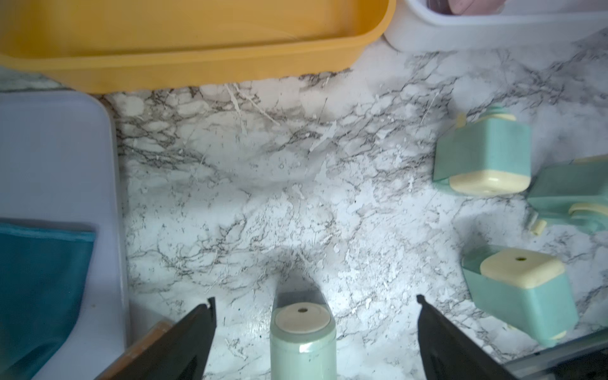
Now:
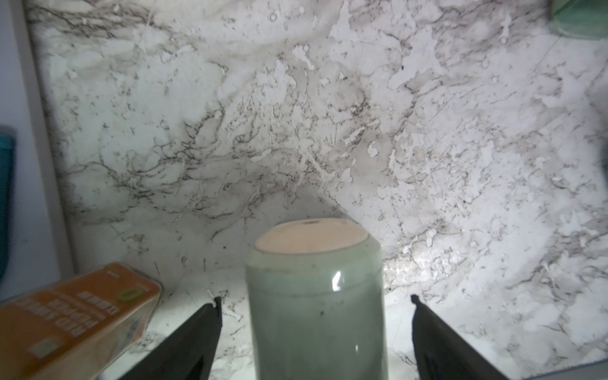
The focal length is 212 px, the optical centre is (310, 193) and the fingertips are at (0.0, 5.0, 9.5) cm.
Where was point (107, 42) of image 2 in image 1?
[172, 172]
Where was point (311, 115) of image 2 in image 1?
[301, 226]
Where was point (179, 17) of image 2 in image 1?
[222, 161]
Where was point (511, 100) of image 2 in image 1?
[413, 223]
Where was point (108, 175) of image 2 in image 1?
[162, 259]
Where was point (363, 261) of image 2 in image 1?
[329, 335]
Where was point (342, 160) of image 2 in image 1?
[318, 254]
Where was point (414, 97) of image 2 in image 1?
[361, 218]
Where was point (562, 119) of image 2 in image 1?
[439, 235]
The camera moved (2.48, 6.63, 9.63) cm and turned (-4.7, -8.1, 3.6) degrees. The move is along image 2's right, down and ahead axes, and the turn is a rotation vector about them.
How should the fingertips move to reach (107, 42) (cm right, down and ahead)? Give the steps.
In image 1: (172, 172)
Lens distortion: small
Without the rotation = (172, 172) rotated by (4.7, 8.1, -3.6) degrees = (209, 164)
Disparity in y = 164 − 42 = 122 px
Pixels from centre = 164 − 193 = -29 px
Depth = (focal length × move down − pixels from centre × move ahead) ÷ disparity = (212 × 6.63 − (-29) × 9.63) ÷ 122 = (1405.56 − (-279.27)) ÷ 122 = 1684.83 ÷ 122 = 13.8 cm
Right of the camera ≈ -13.2 cm
Down from the camera ≈ -9.2 cm
Offset = (right, down, depth) − fingertips = (-13.2, -9.2, 13.8) − (0.0, 5.0, 9.5) = (-13.2, -14.2, 4.3) cm
Would closing now pinch that exact spot? no
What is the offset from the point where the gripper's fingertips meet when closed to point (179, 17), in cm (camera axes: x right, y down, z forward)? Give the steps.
In image 1: (222, 161)
Lens distortion: small
Without the rotation = (222, 161) rotated by (4.7, 8.1, -3.6) degrees = (252, 149)
Disparity in y = 149 − 17 = 132 px
Pixels from centre = 149 − 193 = -44 px
Depth = (focal length × move down − pixels from centre × move ahead) ÷ disparity = (212 × 6.63 − (-44) × 9.63) ÷ 132 = (1405.56 − (-423.72)) ÷ 132 = 1829.28 ÷ 132 = 13.9 cm
Right of the camera ≈ -8.6 cm
Down from the camera ≈ -10.8 cm
Offset = (right, down, depth) − fingertips = (-8.6, -10.8, 13.9) − (0.0, 5.0, 9.5) = (-8.6, -15.8, 4.4) cm
Would closing now pinch that exact spot? no
